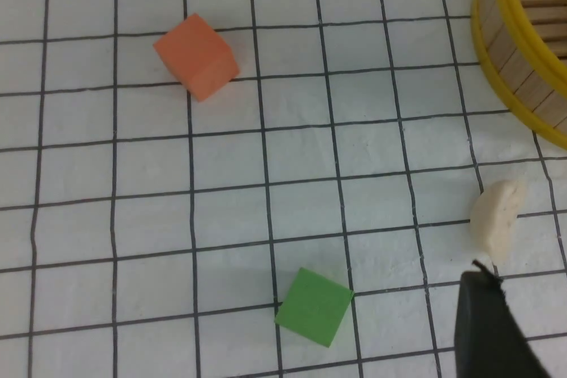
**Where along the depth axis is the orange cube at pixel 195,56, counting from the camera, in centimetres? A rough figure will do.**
Maybe 33 cm.

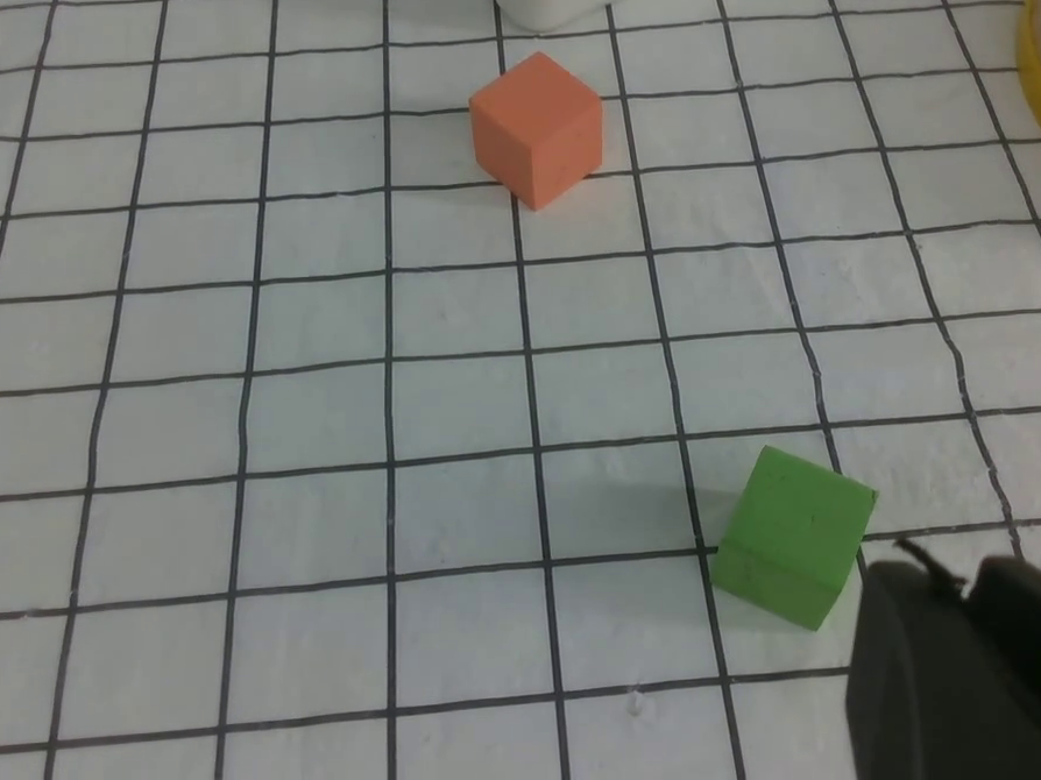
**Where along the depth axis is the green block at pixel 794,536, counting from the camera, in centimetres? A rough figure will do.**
Maybe 29 cm.

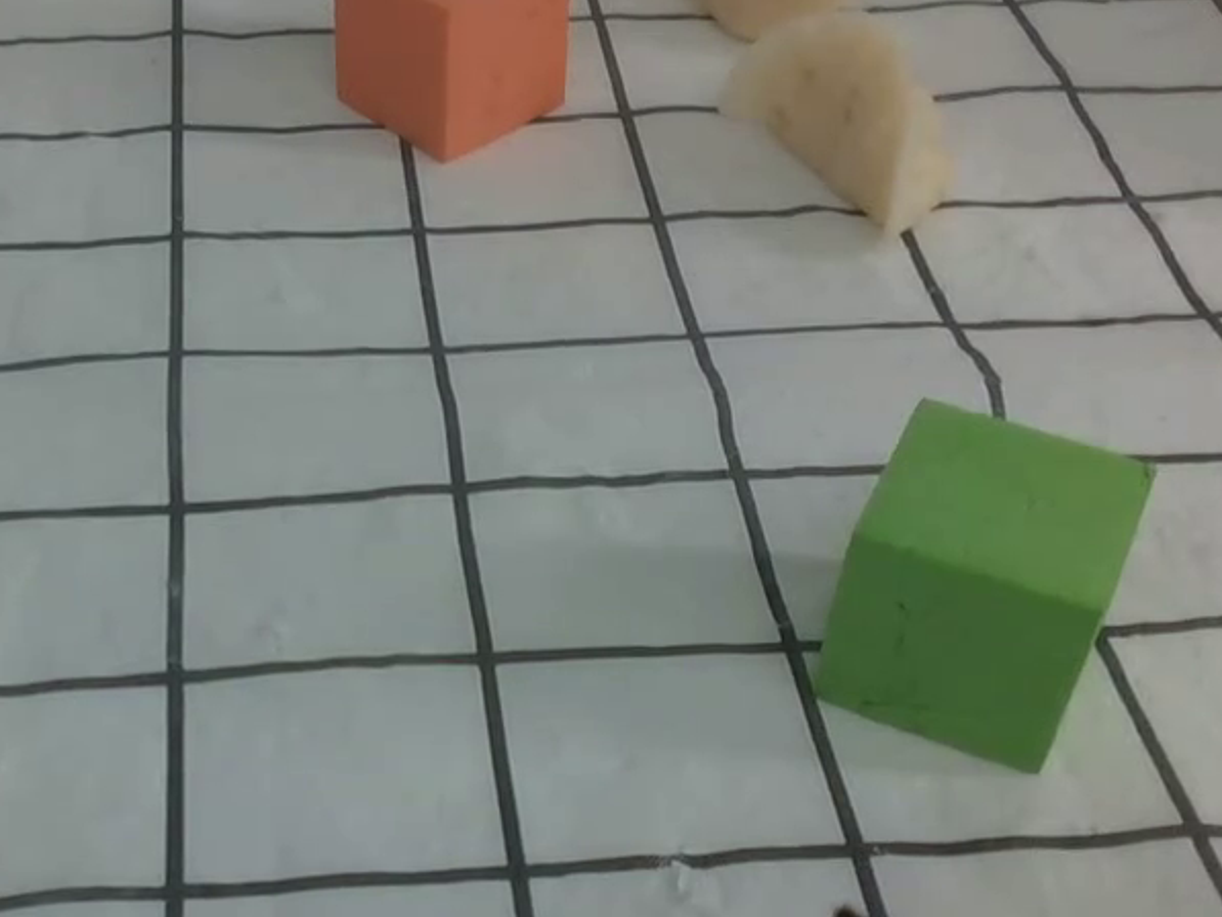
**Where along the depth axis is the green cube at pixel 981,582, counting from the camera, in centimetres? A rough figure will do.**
Maybe 26 cm.

